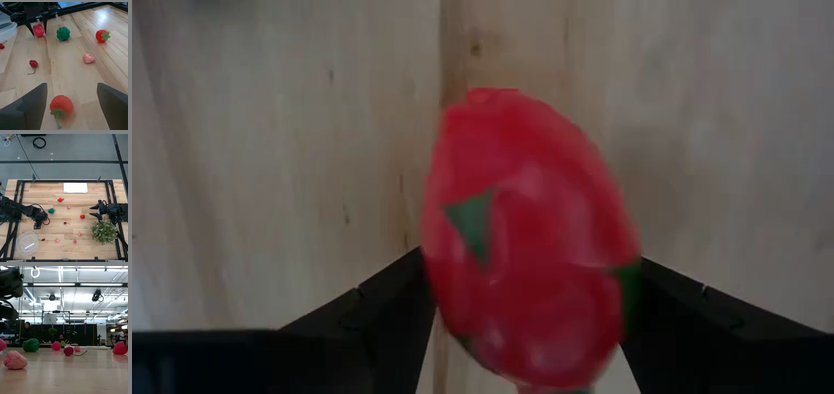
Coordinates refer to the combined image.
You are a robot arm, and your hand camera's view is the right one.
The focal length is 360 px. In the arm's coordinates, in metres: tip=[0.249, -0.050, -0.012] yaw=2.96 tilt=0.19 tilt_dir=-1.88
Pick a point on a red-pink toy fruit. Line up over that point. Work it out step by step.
Red-pink toy fruit: at (524, 236)
Going straight down, the gripper lands at: (518, 261)
Gap right in the image ≈ -0.003 m
Gap up in the image ≈ 0.019 m
Image right, in the arm's axes = (cos(yaw), sin(yaw)) = (cos(2.96), sin(2.96)) = (-0.984, 0.181)
Image up, in the arm's axes = (-sin(yaw), cos(yaw)) = (-0.181, -0.984)
Move = gap right * image right + gap up * image up = -0.003 * (-0.984, 0.181) + 0.019 * (-0.181, -0.984) = (0.000, -0.019) m
Goal = tip + move = (0.249, -0.050) + (0.000, -0.019) = (0.249, -0.069) m
Distance to move = sqrt(0.000^2 + (-0.019)^2) = 0.019 m
Lined up before the move (within 0.02 m)? 0.019 < 0.02, so yes
